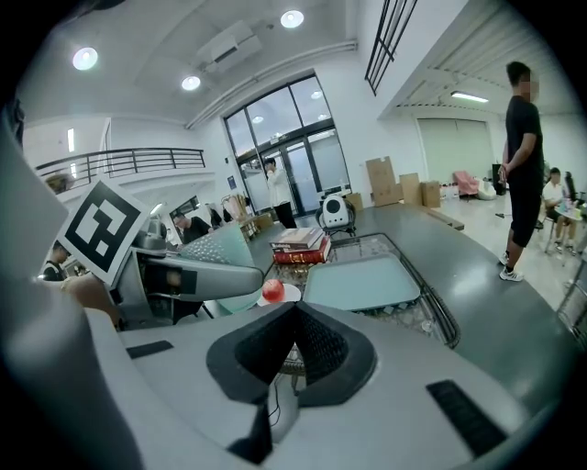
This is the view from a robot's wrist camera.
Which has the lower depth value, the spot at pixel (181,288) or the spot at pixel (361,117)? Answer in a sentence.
I'd say the spot at pixel (181,288).

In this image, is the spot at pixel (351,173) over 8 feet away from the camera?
Yes.

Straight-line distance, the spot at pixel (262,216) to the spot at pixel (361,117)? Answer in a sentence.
I get 13.6 feet.

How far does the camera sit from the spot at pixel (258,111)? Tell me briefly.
About 12.0 feet from the camera.

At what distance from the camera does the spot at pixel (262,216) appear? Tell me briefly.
Approximately 14.4 feet.

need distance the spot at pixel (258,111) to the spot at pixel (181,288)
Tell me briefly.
Somewhere around 18.3 feet.

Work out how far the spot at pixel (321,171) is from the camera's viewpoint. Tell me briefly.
13.1 feet from the camera.

